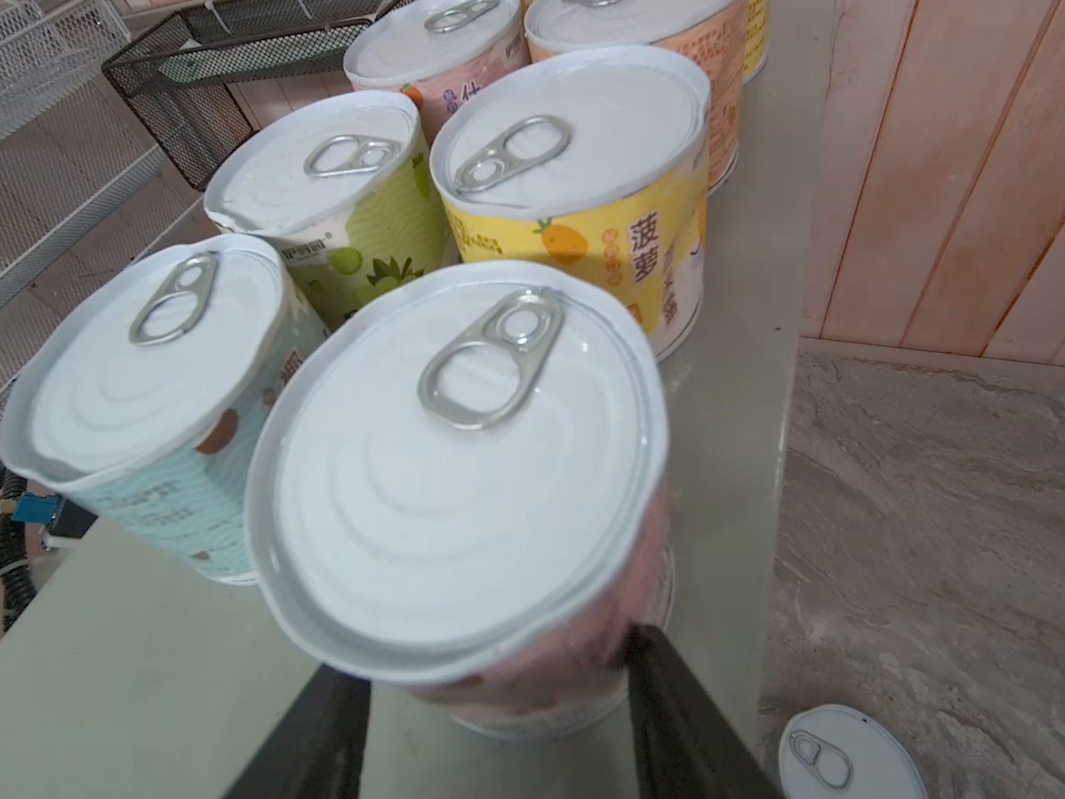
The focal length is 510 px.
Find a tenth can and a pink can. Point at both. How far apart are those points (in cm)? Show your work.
Tenth can: pixel (849, 766), depth ≈ 30.6 cm
Pink can: pixel (460, 488), depth ≈ 8.2 cm
Offset in the image plane ≈ 30.0 cm
Depth offset = 30.6 - 8.2 = 22.4 cm
Total distance = √(offset in the image plane² + depth offset²) = √(30.0² + 22.4²) = 37.4 cm
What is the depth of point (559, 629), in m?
0.066
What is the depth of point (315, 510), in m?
0.087
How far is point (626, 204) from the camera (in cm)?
11.6
